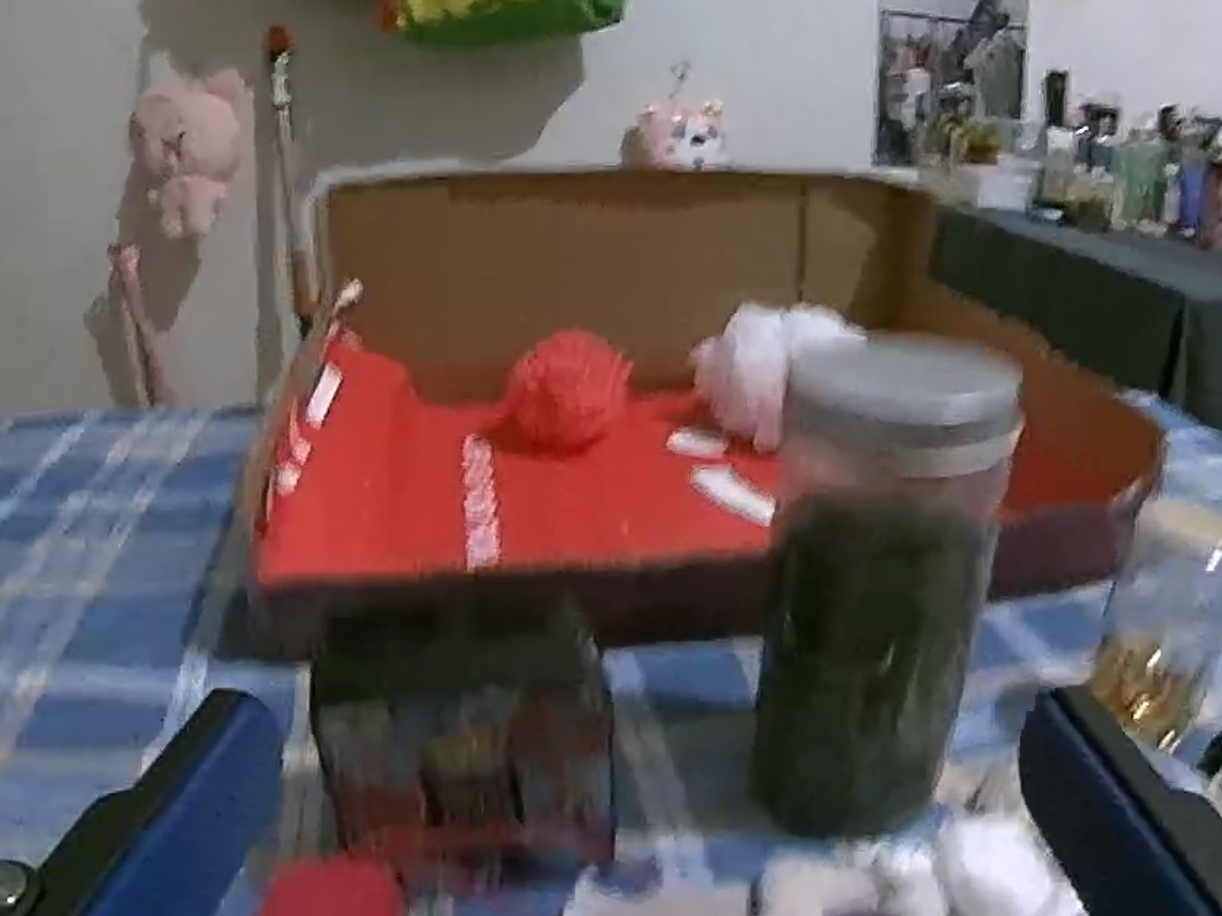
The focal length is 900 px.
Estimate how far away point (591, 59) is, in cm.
129.6
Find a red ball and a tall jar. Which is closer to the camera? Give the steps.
Red ball: pixel (565, 391), depth: about 44.9 cm
Tall jar: pixel (878, 581), depth: about 19.9 cm
Depths: 19.9 < 44.9
Answer: tall jar
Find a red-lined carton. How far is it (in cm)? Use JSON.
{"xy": [1083, 449], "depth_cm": 38.1}
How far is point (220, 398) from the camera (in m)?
1.38
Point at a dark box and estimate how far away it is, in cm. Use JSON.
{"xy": [463, 742], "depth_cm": 19.0}
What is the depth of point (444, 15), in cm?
108.6
